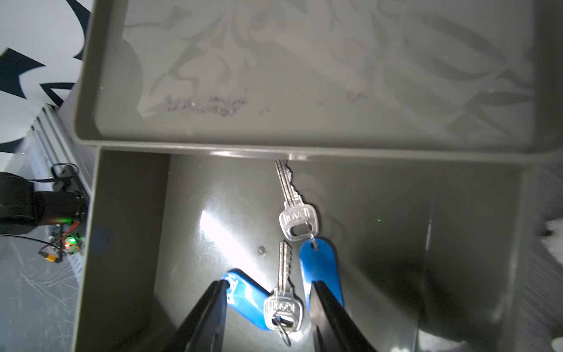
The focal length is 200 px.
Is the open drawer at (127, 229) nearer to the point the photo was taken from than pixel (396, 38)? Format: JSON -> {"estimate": false}
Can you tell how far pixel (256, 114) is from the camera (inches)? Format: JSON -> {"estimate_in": 3.3}
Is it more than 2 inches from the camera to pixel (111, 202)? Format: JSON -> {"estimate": true}
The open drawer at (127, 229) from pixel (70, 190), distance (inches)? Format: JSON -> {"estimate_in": 17.7}
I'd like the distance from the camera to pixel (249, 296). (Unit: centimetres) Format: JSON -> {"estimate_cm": 13.6}
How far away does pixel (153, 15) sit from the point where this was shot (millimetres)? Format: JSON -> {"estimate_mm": 113}
